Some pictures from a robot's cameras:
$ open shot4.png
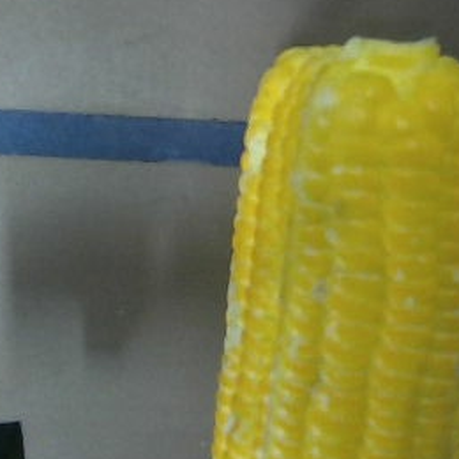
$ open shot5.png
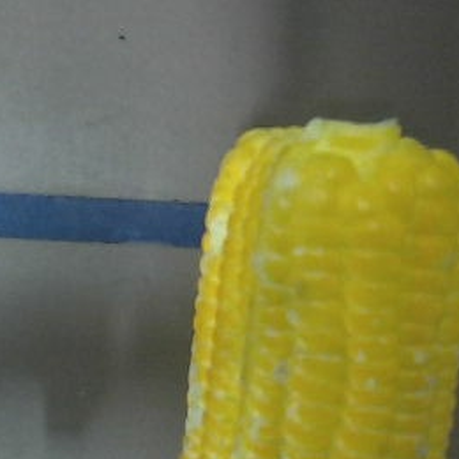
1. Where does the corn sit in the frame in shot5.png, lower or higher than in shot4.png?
Lower
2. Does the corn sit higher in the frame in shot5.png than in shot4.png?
No
